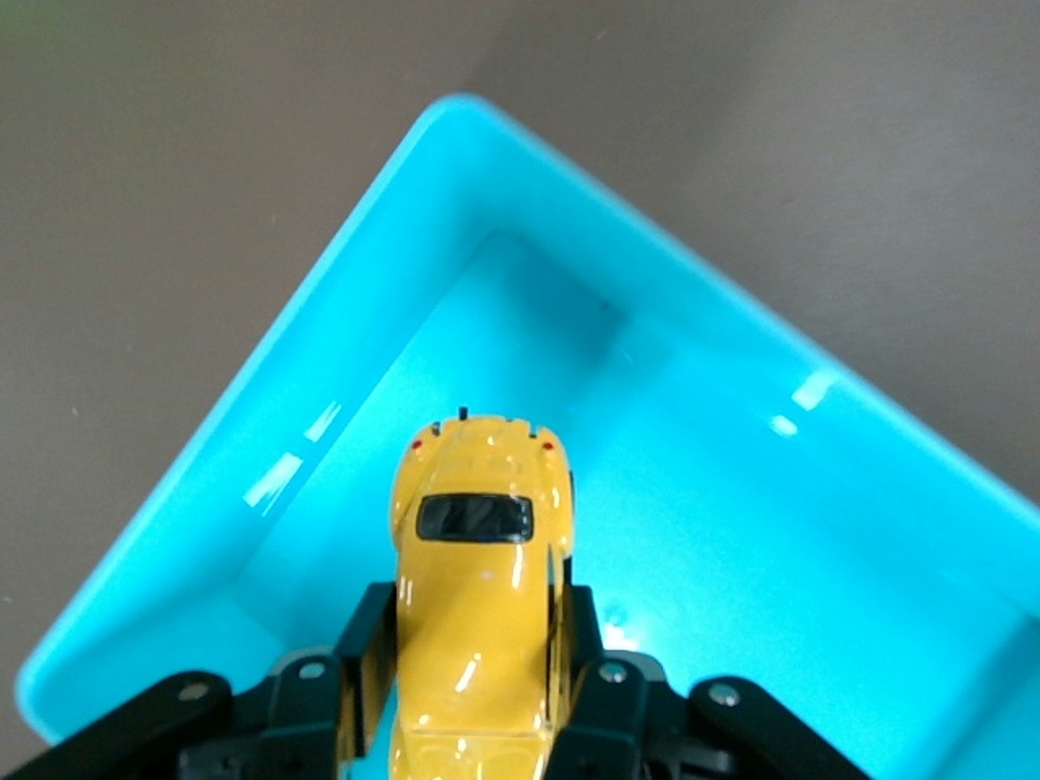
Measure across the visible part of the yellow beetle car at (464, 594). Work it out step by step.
Real span ≈ 3.9 cm
Endpoints: (397, 594), (561, 594)
Apparent span = 561 - 397 = 164 px
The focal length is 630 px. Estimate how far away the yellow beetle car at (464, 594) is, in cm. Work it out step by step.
Distance from the camera = focal length × real span / apparent span = 630 × 3.9 / 164 = 15.0 cm
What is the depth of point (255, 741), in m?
0.09
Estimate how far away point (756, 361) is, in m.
0.23
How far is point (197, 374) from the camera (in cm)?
29.9
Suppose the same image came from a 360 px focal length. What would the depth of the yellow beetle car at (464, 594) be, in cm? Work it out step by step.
Distance from the camera = focal length × real span / apparent span = 360 × 3.9 / 164 = 8.6 cm
